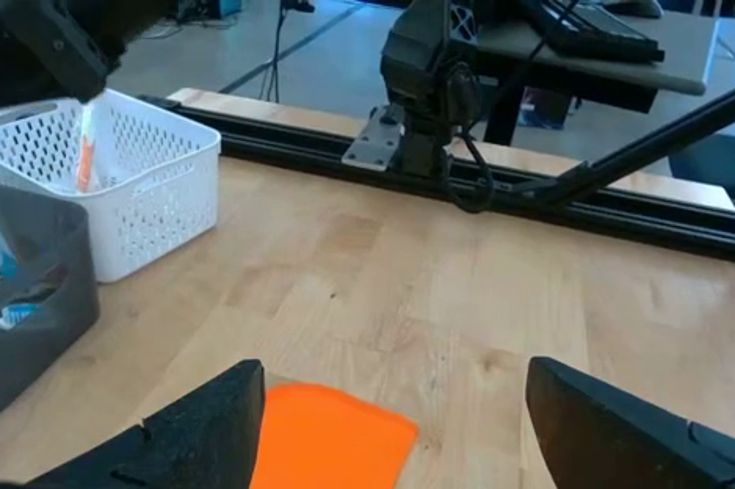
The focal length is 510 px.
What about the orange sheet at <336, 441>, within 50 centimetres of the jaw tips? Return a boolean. True
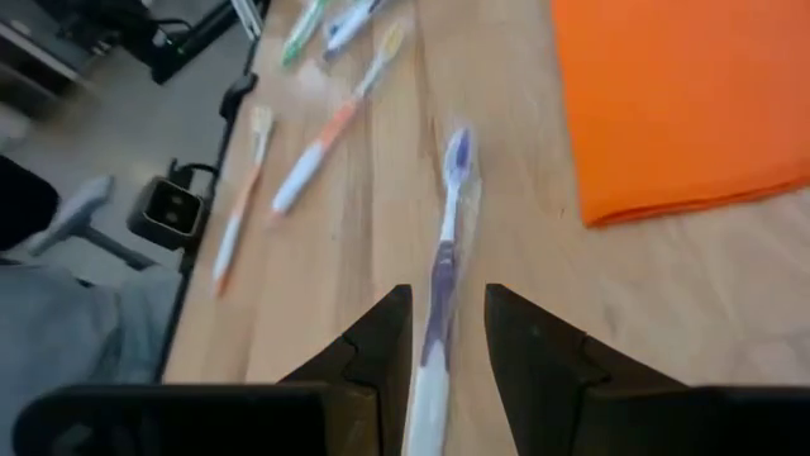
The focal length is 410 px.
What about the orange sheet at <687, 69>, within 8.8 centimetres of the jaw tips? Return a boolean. False
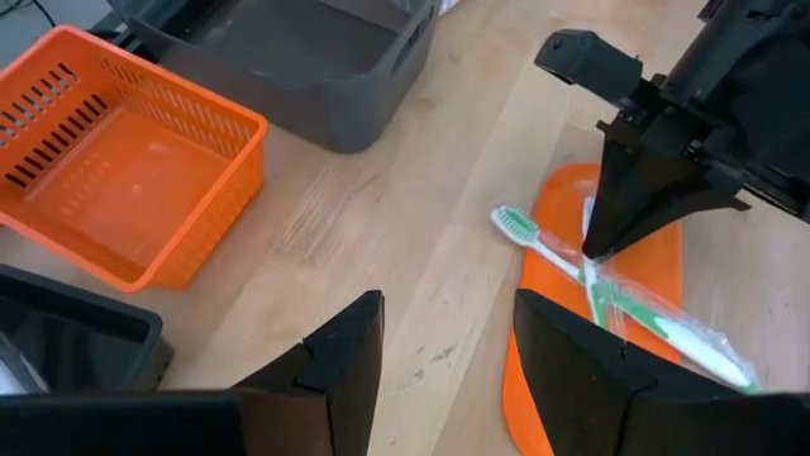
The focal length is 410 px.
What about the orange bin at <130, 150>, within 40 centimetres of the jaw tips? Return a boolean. True
